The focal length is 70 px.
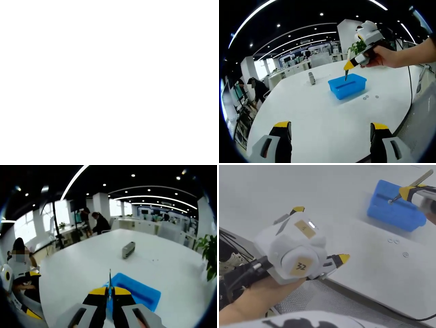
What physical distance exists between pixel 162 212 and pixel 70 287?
5751mm

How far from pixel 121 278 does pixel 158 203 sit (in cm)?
607.1

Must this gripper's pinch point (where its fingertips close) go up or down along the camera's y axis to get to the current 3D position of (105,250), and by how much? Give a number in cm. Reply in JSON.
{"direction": "up", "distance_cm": 7.0}

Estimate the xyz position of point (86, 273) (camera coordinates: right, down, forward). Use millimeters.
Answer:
(-111, 108, 323)

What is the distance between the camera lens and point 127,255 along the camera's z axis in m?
0.41

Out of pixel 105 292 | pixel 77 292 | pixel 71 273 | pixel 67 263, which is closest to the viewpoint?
pixel 105 292

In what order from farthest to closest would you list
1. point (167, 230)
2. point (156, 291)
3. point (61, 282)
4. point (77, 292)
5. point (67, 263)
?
point (167, 230) > point (67, 263) > point (61, 282) > point (77, 292) > point (156, 291)

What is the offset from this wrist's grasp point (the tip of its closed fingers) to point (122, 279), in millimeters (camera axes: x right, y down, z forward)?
(43, 41, 121)

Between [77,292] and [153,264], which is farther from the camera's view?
[153,264]

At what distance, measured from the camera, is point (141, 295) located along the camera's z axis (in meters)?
0.20

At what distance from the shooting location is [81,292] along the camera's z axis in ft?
0.76

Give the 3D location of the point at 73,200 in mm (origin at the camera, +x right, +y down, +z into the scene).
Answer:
(-833, -1206, 1212)

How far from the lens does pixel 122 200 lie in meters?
4.57

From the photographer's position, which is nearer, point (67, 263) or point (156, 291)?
point (156, 291)

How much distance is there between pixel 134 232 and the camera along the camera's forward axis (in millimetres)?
901

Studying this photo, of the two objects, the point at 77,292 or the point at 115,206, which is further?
the point at 115,206

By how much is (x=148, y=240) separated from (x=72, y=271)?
685 millimetres

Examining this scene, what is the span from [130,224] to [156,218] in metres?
2.37

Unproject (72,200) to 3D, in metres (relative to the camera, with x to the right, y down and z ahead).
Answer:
(-0.880, -1.212, 1.230)

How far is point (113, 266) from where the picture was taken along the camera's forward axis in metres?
0.36

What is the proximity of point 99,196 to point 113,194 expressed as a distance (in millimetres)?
1351

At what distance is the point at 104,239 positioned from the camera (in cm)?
72.7

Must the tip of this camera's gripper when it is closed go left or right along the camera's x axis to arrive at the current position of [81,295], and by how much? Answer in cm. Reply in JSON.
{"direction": "left", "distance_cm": 11.1}

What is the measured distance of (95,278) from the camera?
29.8 cm

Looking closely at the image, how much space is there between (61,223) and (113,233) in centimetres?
254.3

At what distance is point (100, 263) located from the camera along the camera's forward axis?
393mm

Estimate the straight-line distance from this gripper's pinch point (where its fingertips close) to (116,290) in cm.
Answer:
3.9
